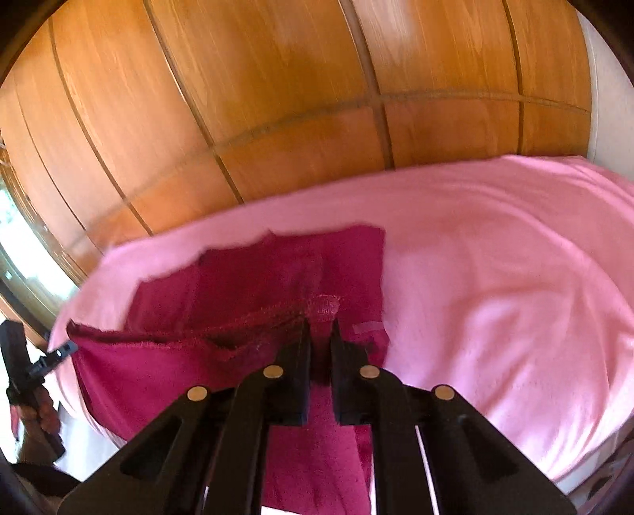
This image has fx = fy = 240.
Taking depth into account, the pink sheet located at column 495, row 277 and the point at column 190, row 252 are fifty-five centimetres apart.
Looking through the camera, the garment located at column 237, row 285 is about thirty-one centimetres away.
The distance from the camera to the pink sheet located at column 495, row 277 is twenty-two centimetres.
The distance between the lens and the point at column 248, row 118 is forty-five centimetres.
